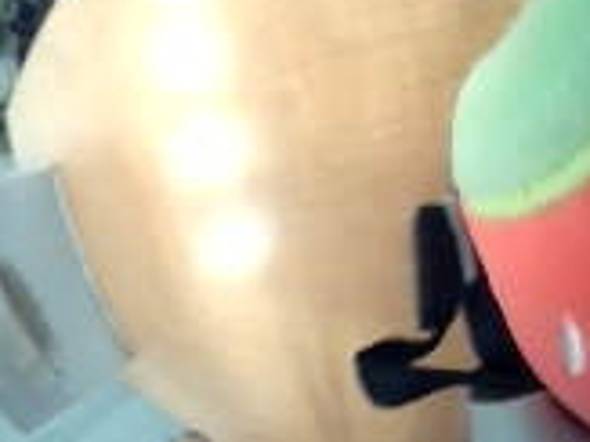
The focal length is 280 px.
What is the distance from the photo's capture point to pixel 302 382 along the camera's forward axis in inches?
6.76

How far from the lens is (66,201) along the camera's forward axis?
0.221 meters

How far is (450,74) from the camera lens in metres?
0.073

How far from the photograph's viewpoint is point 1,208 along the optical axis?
0.161 meters

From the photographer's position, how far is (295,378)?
17.4cm
